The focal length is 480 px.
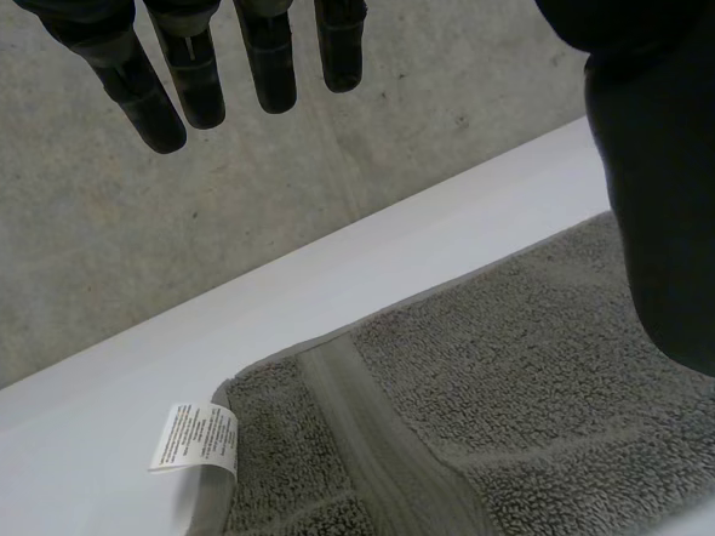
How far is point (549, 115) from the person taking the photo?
0.793 m

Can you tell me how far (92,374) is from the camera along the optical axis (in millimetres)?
492

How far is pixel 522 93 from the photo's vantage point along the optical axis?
766mm

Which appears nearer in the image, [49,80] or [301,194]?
[49,80]

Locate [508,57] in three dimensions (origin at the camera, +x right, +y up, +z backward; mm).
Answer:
(236, 330, -743)

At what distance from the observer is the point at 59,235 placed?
56.8cm

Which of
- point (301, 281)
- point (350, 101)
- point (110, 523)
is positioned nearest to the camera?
point (110, 523)

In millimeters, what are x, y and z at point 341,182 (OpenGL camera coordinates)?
(-23, 123, -683)

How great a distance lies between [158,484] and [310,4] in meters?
0.589

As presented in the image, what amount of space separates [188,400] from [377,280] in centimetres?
19.6

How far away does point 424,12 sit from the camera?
0.680 metres

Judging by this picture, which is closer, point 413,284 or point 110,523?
point 110,523

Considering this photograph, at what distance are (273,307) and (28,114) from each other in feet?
1.194

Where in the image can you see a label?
(194, 438)

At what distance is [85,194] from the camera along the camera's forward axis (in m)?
0.569

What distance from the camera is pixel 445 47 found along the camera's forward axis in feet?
2.300

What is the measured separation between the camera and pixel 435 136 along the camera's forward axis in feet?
2.375

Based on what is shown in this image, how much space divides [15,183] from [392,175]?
479 millimetres
